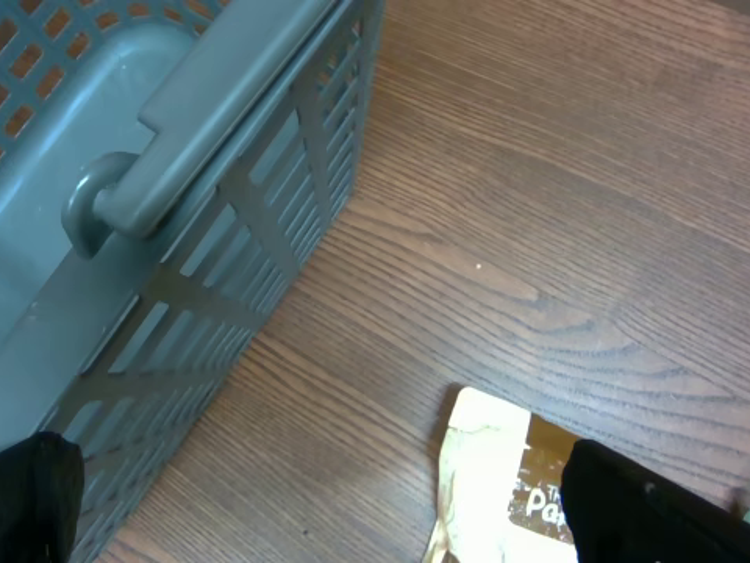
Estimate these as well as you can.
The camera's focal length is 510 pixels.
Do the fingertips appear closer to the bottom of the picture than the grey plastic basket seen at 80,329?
Yes.
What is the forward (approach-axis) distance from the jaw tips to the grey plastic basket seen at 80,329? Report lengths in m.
0.028 m ahead.
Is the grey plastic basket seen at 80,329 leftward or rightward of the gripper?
It's left for the grey plastic basket seen at 80,329.
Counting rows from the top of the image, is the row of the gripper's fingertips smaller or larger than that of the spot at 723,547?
The row number is smaller for the gripper's fingertips.
